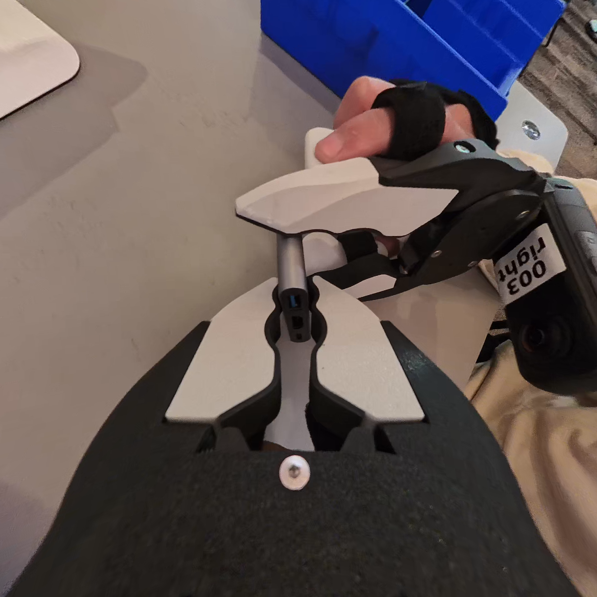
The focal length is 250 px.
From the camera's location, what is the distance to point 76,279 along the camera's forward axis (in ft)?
0.65

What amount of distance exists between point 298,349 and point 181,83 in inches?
11.66

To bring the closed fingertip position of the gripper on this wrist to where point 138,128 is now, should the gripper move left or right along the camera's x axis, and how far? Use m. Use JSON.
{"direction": "left", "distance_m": 0.150}

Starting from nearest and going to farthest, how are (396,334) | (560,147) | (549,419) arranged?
(396,334), (549,419), (560,147)

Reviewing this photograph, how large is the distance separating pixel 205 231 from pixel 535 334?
24.2cm

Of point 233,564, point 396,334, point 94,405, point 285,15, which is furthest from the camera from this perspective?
point 285,15

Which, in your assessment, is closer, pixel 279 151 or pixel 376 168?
pixel 376 168

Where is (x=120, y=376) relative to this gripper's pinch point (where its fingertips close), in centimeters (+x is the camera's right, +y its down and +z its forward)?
(-13.4, 6.9, 4.7)

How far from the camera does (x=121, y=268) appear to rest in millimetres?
207

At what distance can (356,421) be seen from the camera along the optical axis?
0.06 meters

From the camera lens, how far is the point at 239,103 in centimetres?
27.1

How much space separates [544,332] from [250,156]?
0.27 meters

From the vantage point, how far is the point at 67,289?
0.19 m

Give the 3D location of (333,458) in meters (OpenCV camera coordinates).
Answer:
(0.007, 0.033, 0.051)

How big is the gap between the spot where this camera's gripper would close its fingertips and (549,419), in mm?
378

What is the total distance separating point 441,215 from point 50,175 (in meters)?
0.30

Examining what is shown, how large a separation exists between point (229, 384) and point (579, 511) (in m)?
0.39

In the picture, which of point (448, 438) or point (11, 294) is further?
point (11, 294)

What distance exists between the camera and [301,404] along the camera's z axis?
21.8 centimetres

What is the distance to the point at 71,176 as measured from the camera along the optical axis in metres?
0.21

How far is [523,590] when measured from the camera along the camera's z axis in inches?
1.43

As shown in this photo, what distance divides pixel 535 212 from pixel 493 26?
370mm

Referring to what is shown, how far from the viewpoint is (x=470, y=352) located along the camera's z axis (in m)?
0.27

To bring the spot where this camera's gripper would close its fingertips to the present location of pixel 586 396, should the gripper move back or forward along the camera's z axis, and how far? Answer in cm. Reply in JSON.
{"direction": "forward", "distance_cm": 16.4}

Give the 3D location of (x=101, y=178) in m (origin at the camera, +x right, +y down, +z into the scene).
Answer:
(-0.172, -0.105, 0.219)

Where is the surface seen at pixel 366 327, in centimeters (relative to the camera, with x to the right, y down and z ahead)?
(2.5, 1.1, 9.2)
